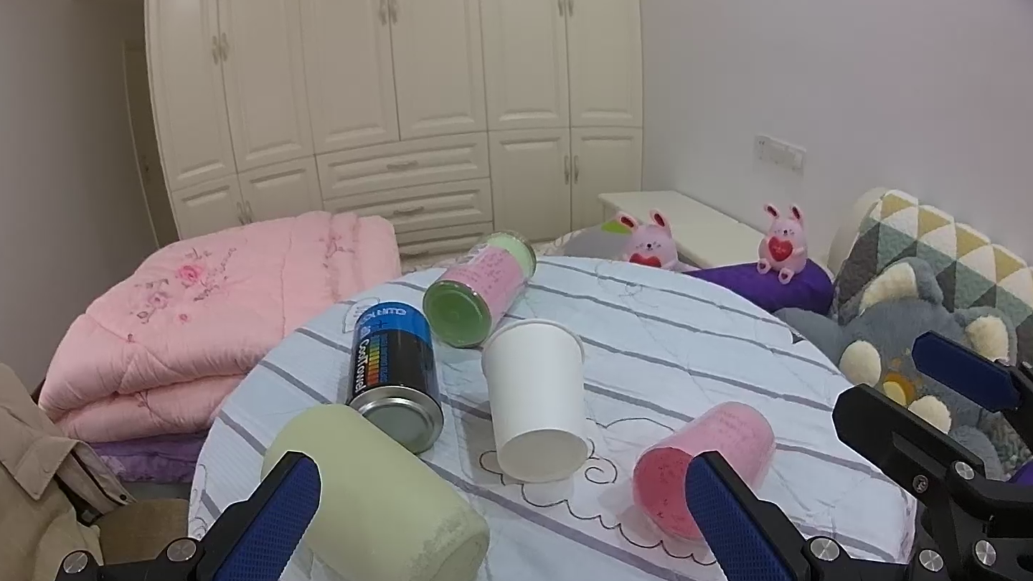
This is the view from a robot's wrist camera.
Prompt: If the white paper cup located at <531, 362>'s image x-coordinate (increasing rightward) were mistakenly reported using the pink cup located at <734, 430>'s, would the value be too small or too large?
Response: too large

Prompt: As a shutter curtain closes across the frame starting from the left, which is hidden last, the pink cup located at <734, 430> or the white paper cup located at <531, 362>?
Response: the pink cup

